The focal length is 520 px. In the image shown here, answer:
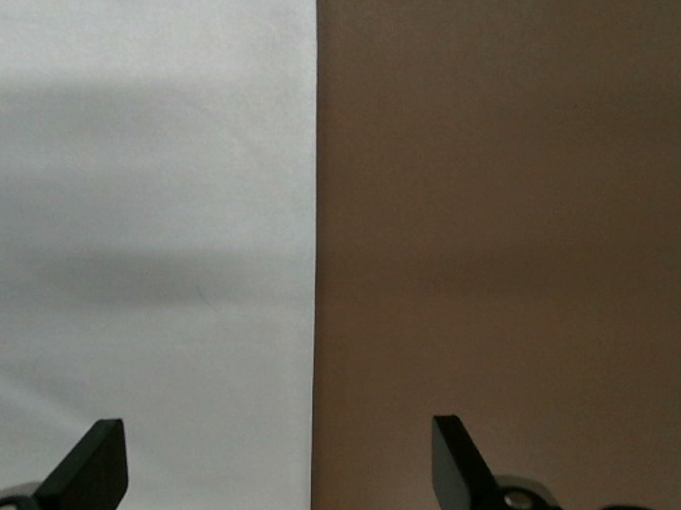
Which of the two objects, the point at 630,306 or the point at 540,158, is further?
the point at 630,306

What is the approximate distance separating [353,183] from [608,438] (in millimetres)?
277

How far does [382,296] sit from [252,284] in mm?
82

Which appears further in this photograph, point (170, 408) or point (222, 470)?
point (222, 470)

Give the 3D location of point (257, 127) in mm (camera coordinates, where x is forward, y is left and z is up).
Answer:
(284, 46, 71)

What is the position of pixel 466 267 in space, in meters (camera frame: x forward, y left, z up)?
(0.332, -0.079, -0.007)

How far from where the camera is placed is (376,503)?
0.39m

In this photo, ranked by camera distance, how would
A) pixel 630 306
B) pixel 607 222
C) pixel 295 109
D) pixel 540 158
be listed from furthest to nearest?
pixel 630 306 > pixel 607 222 > pixel 540 158 > pixel 295 109

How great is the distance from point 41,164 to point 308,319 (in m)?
0.18

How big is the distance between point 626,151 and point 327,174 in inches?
7.17

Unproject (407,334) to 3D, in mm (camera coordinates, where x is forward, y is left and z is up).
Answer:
(344, -43, -51)

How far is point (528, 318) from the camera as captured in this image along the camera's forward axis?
13.83 inches

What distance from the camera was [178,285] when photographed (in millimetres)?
310

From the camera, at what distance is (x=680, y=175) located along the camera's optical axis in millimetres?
329

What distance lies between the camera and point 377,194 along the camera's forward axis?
0.31 meters

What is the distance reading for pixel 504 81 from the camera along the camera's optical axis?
11.59 inches

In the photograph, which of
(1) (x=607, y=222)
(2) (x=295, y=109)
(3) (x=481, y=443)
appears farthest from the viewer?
(3) (x=481, y=443)

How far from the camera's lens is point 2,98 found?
0.854 ft

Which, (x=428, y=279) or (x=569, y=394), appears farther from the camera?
(x=569, y=394)

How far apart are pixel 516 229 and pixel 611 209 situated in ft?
0.20

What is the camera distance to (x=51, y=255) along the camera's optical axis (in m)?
0.29

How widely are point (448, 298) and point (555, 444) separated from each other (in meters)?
0.15

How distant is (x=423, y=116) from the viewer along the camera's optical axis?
295 mm
